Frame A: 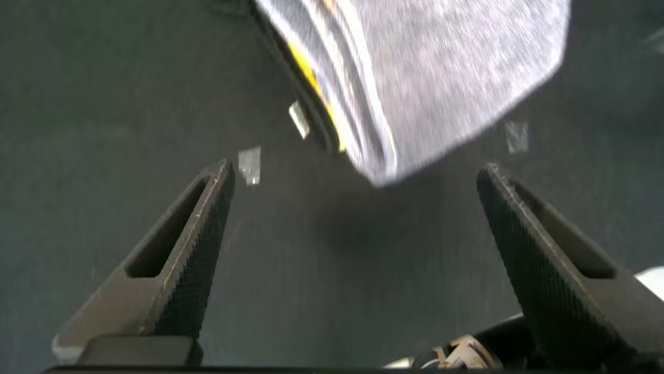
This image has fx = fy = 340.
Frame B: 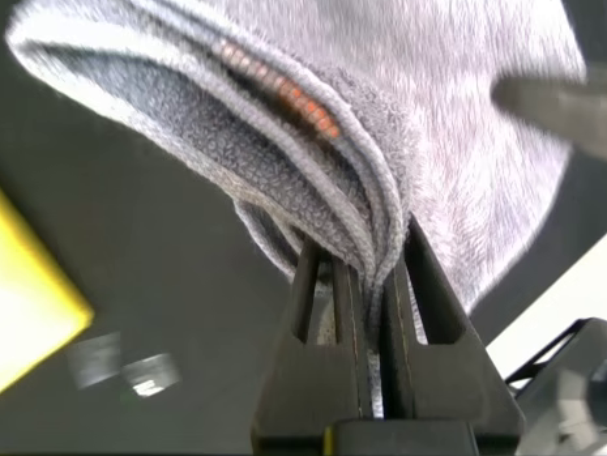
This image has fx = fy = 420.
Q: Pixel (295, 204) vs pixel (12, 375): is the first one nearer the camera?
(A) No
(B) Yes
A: B
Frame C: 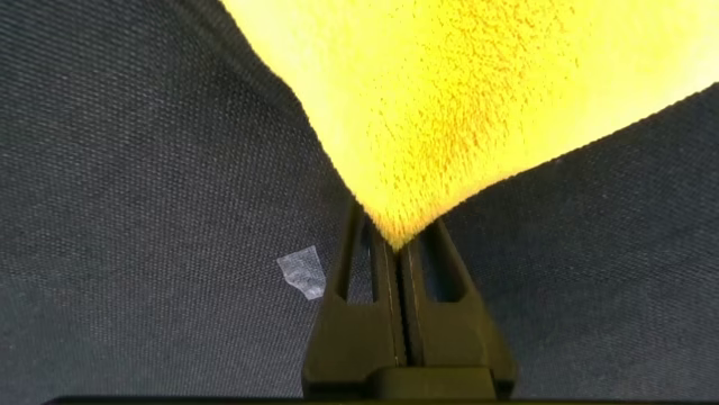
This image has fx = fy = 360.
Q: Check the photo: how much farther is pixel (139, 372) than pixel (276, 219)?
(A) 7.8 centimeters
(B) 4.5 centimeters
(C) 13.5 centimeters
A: B
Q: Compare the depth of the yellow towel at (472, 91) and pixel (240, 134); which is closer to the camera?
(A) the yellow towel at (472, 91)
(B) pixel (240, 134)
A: A
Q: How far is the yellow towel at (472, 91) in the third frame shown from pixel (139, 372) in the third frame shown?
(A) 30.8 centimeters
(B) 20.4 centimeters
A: B
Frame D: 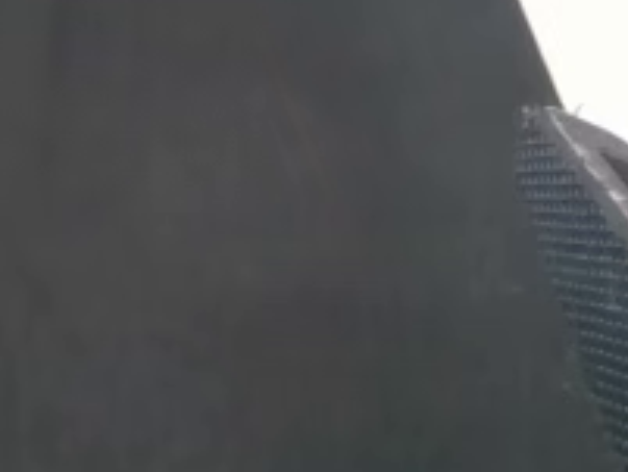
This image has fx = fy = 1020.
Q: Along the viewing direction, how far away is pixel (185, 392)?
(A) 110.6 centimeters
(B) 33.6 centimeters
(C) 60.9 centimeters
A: B
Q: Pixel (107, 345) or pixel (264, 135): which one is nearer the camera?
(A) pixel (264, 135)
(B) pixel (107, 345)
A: B
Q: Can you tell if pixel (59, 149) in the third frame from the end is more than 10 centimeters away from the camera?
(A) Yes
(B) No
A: A
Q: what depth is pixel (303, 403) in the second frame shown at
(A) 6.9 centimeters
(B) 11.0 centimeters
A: A
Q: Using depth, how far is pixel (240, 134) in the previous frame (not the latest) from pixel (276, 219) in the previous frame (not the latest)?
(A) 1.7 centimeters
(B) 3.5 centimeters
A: B
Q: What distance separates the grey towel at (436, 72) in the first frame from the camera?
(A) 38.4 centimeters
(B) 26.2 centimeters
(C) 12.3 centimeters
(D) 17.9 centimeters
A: B
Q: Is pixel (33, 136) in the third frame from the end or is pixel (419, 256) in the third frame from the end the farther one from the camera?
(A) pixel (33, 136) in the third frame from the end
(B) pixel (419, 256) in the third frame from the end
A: A
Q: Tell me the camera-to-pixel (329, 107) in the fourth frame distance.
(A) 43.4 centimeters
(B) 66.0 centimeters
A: A
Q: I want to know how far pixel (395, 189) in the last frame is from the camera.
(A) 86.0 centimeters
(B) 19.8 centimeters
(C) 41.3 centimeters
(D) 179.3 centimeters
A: C
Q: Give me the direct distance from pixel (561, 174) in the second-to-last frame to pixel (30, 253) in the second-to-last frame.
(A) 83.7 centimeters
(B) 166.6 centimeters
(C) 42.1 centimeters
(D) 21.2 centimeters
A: D
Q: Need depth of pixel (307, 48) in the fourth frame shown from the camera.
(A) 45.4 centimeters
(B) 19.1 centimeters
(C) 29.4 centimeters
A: A
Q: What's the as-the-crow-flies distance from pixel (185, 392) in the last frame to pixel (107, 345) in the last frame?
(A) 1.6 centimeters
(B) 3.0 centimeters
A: B
